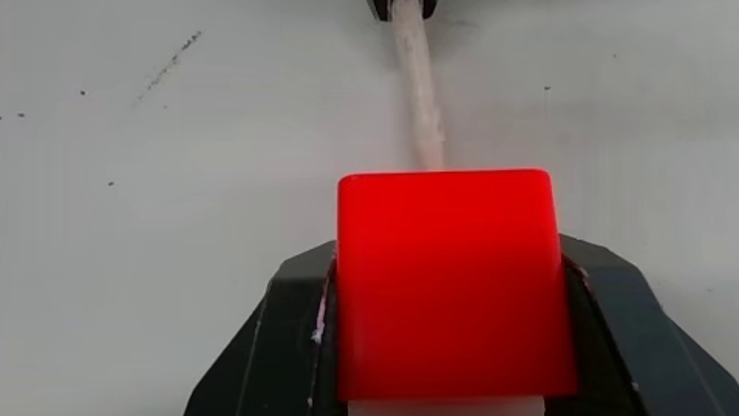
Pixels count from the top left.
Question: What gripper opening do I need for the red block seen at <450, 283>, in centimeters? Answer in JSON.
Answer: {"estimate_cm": 2.9}

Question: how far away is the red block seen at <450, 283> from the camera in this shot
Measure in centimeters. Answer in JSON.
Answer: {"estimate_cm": 7.7}

